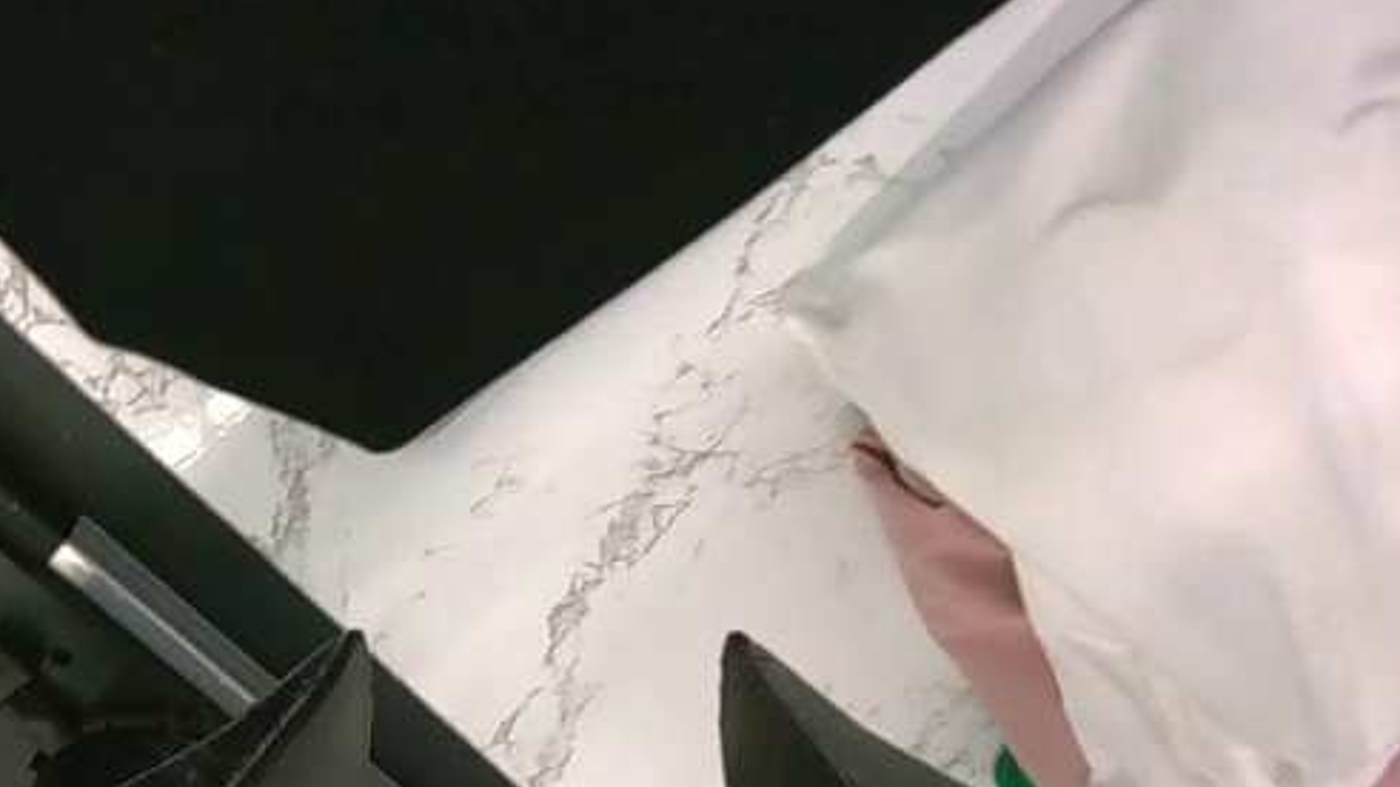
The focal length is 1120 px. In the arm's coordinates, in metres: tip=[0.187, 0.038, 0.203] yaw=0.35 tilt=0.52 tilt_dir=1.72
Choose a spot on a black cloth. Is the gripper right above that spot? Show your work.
Black cloth: at (329, 115)
Spot straight below the gripper: (473, 362)
Gap right in the image ≈ -0.036 m
Gap up in the image ≈ 0.068 m
Image right, in the arm's axes = (cos(yaw), sin(yaw)) = (cos(0.35), sin(0.35)) = (0.939, 0.343)
Image up, in the arm's axes = (-sin(yaw), cos(yaw)) = (-0.343, 0.939)
Move = gap right × image right + gap up × image up = -0.036 × (0.939, 0.343) + 0.068 × (-0.343, 0.939) = (-0.057, 0.052) m
New position = tip + move = (0.187, 0.038) + (-0.057, 0.052) = (0.130, 0.090) m
Distance to move = √((-0.057)² + 0.052²) = 0.077 m
Lined up (within 0.02 m)? 0.077 ≥ 0.02, so no
